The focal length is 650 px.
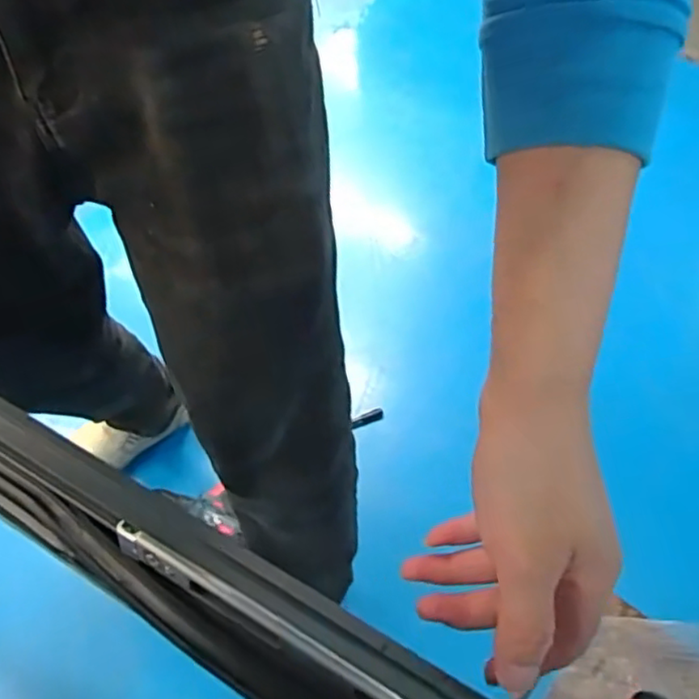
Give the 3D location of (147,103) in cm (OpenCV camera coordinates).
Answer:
(-12.0, -14.7, 38.4)

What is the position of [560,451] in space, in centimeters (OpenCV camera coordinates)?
(8.6, 4.1, 26.7)

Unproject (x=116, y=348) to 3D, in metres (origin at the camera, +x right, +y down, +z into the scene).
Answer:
(-0.282, -0.002, 0.782)

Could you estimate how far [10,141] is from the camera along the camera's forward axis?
43.6cm

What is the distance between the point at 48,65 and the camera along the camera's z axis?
0.387m

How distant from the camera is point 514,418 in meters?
0.276

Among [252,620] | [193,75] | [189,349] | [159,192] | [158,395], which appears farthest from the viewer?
[158,395]

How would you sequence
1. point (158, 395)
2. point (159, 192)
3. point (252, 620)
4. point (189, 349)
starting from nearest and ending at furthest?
point (252, 620) < point (159, 192) < point (189, 349) < point (158, 395)

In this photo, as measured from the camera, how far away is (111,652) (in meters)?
0.968

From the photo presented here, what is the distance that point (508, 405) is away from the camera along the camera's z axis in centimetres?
27.9

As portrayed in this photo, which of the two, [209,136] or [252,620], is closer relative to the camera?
[252,620]

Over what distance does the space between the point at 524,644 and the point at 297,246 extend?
29.4 cm

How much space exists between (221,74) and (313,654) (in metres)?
0.323

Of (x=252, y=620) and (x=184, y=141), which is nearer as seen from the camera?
(x=252, y=620)

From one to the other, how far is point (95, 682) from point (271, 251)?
78.4cm

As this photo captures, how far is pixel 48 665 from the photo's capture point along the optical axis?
1.025m

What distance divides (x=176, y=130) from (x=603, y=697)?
0.480 meters

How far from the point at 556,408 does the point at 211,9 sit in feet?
0.960

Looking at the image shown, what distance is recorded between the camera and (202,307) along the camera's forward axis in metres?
0.455

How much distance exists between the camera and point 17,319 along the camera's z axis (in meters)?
0.574

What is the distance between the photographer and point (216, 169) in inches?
16.16

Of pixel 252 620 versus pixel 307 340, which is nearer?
pixel 252 620

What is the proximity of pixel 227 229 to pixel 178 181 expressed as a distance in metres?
0.045
